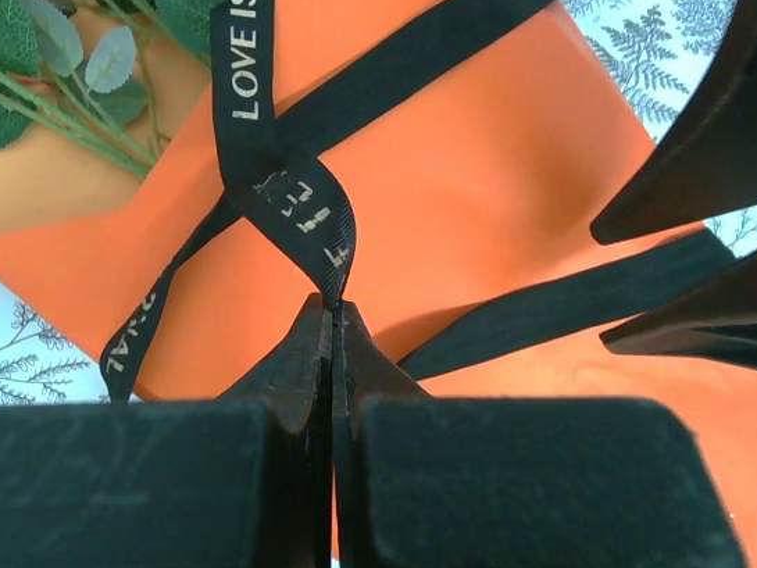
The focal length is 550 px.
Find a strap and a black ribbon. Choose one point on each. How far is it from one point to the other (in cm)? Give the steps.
Strap: pixel (538, 314), depth: about 23.6 cm
Black ribbon: pixel (452, 31), depth: about 22.6 cm
Offset in the image plane: about 12.6 cm
Depth offset = 23.6 - 22.6 = 1.0 cm
Straight-line distance = sqrt(offset in the image plane^2 + depth offset^2) = sqrt(12.6^2 + 1.0^2) = 12.6 cm
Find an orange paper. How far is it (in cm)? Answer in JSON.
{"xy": [489, 172], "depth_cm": 23.4}
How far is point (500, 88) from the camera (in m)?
0.232
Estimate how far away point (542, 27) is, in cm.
24.2
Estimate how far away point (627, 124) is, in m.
0.252
